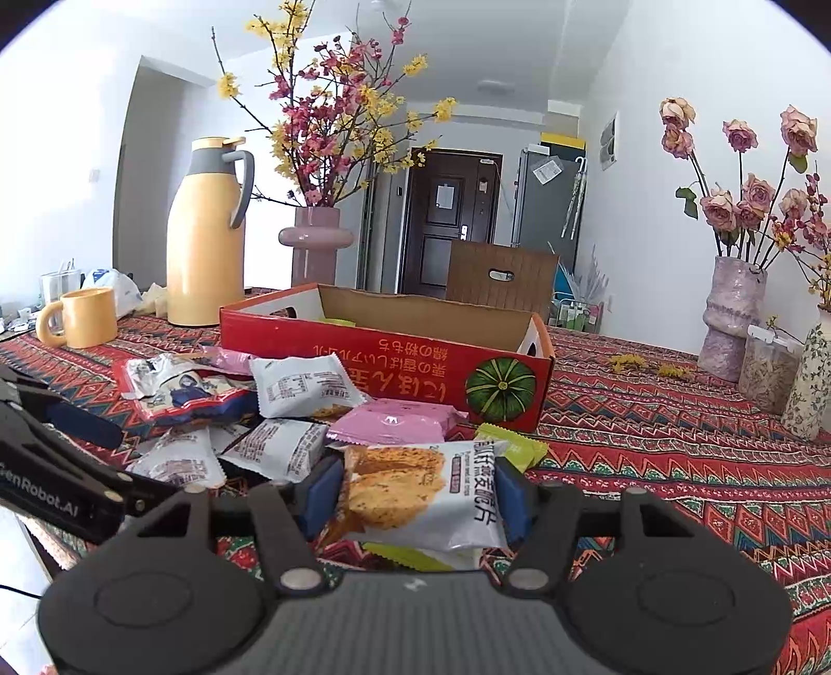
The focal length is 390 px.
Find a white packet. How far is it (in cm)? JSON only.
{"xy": [292, 388], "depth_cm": 25.2}
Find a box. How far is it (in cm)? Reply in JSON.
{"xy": [486, 362], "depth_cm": 30.9}
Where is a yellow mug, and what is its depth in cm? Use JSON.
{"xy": [88, 310], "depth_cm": 38.9}
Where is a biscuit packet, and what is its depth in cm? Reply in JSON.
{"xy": [431, 498], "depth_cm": 12.0}
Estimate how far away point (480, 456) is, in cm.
13.8
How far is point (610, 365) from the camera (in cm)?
56.7
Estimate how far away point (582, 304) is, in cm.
200.6
